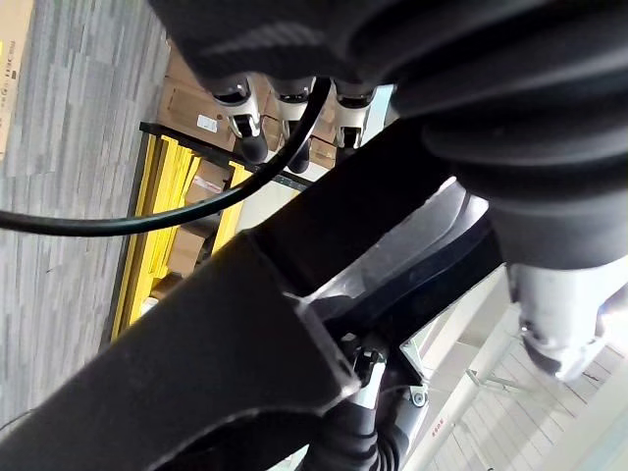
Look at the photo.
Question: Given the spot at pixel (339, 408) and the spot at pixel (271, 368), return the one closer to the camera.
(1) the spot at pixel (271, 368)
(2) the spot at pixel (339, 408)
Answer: 1

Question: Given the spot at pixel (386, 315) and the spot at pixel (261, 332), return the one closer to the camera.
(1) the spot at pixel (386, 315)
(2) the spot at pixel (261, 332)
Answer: 2

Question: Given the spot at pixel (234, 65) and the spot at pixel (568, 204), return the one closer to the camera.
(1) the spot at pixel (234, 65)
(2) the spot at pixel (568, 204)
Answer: 2

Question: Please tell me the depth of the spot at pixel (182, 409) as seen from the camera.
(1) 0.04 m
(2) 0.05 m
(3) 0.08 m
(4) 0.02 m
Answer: 3

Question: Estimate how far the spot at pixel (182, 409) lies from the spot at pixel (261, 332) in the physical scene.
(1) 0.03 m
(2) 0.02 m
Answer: 1

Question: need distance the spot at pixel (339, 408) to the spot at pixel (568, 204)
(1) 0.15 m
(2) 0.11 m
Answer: 1

